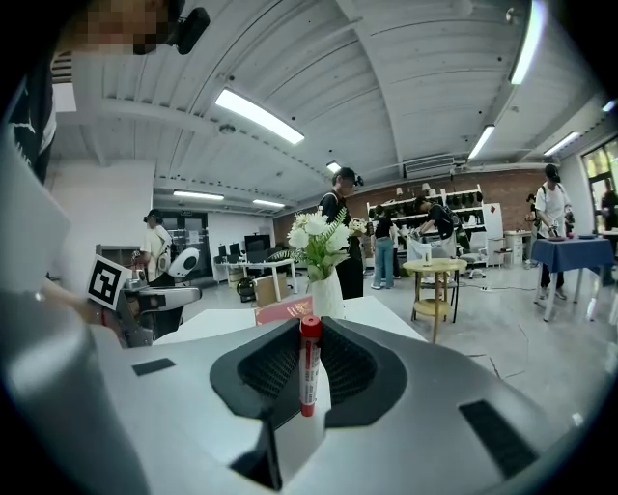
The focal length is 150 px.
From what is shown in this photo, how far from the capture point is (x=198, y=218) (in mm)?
4337

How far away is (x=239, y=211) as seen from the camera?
489.9cm

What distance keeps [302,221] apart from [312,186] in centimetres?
450.7

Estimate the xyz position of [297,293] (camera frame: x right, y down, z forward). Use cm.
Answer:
(-25.3, 98.1, 299.9)

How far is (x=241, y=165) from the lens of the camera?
8.985 feet

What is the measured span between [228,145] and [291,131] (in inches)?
50.41

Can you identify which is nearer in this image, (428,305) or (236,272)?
(428,305)

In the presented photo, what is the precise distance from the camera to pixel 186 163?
2.121 meters

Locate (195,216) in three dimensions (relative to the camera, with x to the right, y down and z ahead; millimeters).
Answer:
(-3963, -1071, 4261)

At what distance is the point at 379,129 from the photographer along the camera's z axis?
201.5 cm

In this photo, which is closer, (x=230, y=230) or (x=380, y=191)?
(x=380, y=191)

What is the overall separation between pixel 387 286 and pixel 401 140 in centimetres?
294.7

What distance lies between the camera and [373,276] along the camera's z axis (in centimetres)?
357.2

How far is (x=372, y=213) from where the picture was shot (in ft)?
12.280

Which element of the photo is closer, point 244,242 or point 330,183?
point 330,183

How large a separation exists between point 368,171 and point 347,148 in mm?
1315

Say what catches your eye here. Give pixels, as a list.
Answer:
- slim red-capped plastic pen (309,372)

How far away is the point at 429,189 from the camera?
9.570 feet
